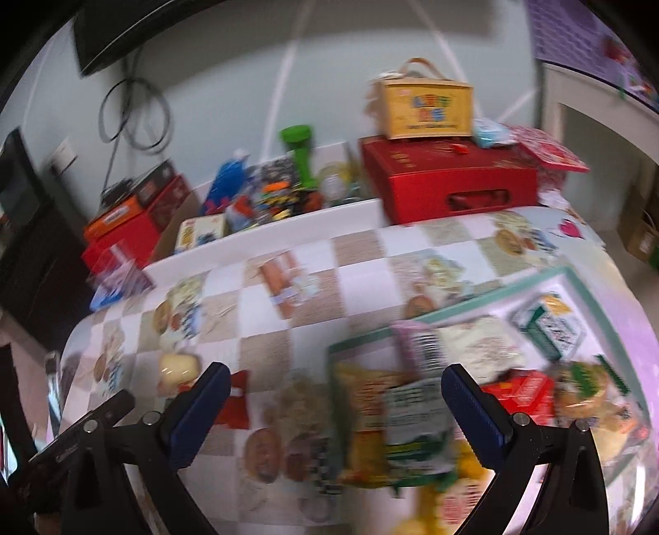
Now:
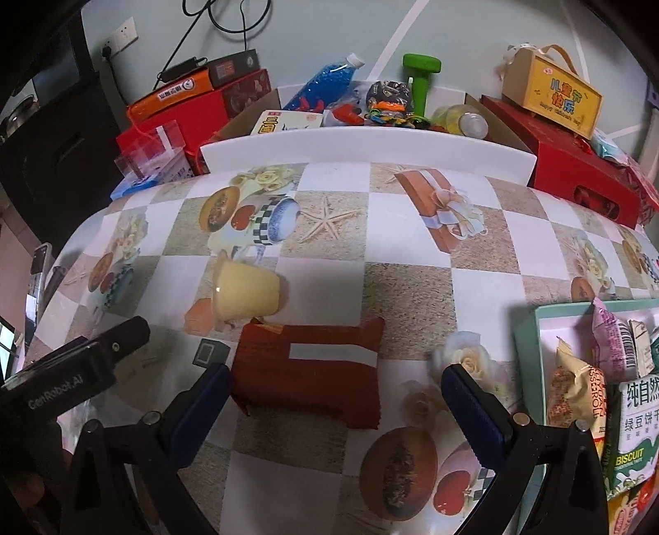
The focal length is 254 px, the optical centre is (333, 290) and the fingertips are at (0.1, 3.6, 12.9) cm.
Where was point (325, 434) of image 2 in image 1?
[225, 436]
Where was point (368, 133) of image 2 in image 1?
[240, 239]
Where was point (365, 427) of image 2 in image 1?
[242, 430]
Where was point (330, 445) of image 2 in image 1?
[227, 441]
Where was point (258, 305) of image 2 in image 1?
[187, 374]
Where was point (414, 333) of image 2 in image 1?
[266, 375]
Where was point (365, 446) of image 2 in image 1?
[244, 440]
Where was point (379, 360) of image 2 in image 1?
[247, 393]
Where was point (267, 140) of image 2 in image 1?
[182, 259]
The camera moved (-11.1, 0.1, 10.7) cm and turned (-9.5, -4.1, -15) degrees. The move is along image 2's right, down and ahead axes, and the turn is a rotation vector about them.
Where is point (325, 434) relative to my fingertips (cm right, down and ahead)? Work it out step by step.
Same point in image 1: (225, 436)
Lens distortion: too large to triangulate
Estimated depth ≈ 11.4 cm
Right of the camera ≈ -0.4 cm
Down from the camera ≈ 7.3 cm
Offset = (right, down, depth) - fingertips = (-0.4, 7.3, 11.4) - (0.1, 3.6, 12.9) = (-0.5, 3.7, -1.5) cm
Between the fingers? no
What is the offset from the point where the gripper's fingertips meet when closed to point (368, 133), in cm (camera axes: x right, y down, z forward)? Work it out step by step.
Same point in image 1: (240, 239)
Lens distortion: too large to triangulate
Estimated depth ≈ 21.8 cm
Right of the camera ≈ 3.4 cm
Down from the camera ≈ -15.7 cm
Offset = (right, down, depth) - fingertips = (3.4, -15.7, 21.8) - (0.1, 3.6, 12.9) = (3.3, -19.3, 8.9) cm
Between the fingers? no
